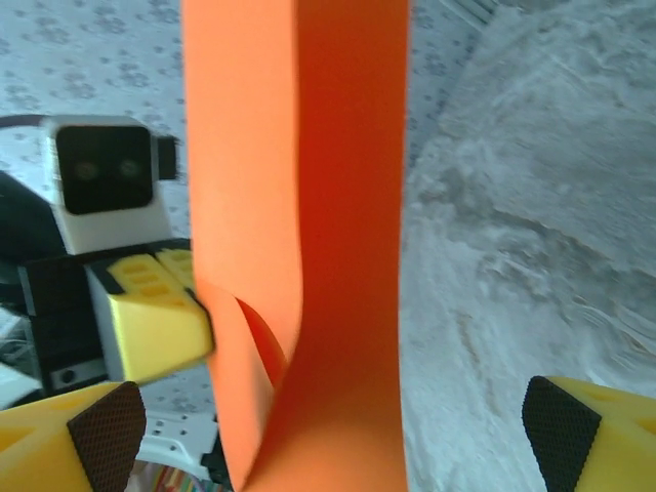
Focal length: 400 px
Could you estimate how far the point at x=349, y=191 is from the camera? 75mm from the camera.
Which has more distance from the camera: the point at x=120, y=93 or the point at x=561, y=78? Looks like the point at x=120, y=93.
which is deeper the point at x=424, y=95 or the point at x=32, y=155 The point at x=424, y=95 lies farther out.
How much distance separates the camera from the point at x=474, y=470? The camera is 313mm from the point at x=474, y=470.
